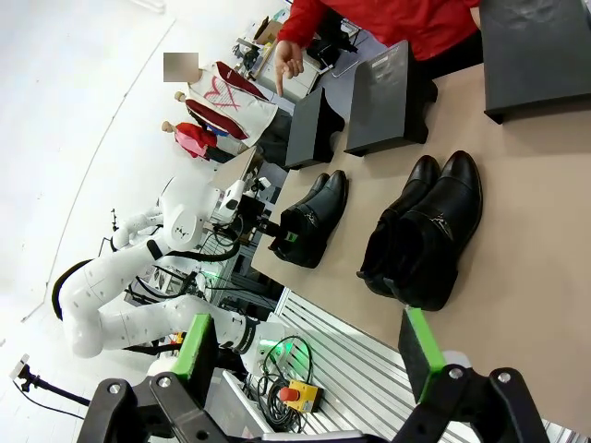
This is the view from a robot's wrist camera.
How far from the camera would you say the spot at column 354, row 192 is? (Unit: metres) Number only. 0.82
Report the depth value at the spot at column 61, row 129. (Unit: metres) Number only. 3.69
From this vantage point, how far off is the spot at column 133, row 194? (Unit: metres) Number only. 4.26
Between the spot at column 231, row 287 and the spot at column 129, row 94, which is nearer the lens? spot at column 231, row 287
